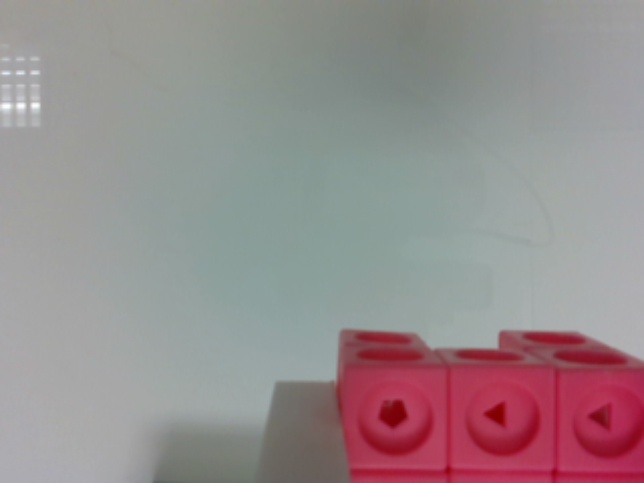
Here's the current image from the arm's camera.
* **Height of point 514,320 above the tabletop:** 0 millimetres
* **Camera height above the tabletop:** 252 millimetres
